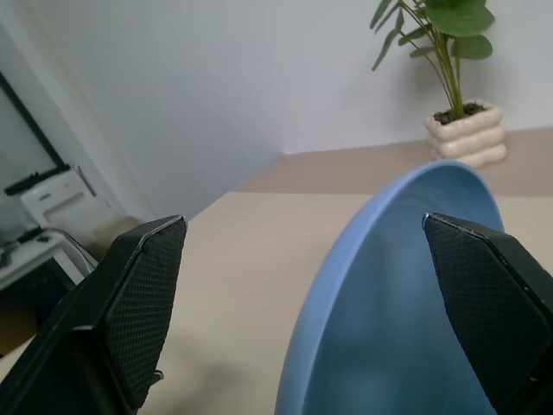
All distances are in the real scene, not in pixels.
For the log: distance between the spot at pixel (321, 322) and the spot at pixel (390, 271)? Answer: 4 cm
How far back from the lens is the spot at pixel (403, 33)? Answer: Roughly 52 cm.
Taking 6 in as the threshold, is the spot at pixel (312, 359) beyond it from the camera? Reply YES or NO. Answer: NO
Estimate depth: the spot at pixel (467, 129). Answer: That's 48 cm.
